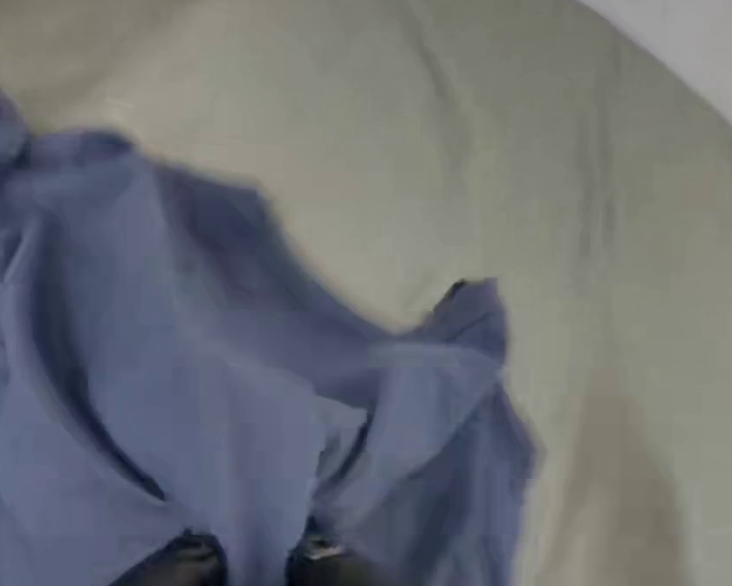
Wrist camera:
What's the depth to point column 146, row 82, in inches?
Seen from the camera, point column 146, row 82 lies at a depth of 11.1 in.

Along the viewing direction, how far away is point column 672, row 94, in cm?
Point column 672, row 94 is at a depth of 72.0 cm.

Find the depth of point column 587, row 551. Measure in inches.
Along the camera's viewing axis, point column 587, row 551 is 9.3 in out.

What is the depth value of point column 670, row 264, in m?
Point column 670, row 264 lies at roughly 0.409 m from the camera.

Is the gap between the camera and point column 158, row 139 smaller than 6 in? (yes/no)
no

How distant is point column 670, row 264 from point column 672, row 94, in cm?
The segment joining point column 672, row 94 and point column 670, row 264 has a length of 50.5 cm.

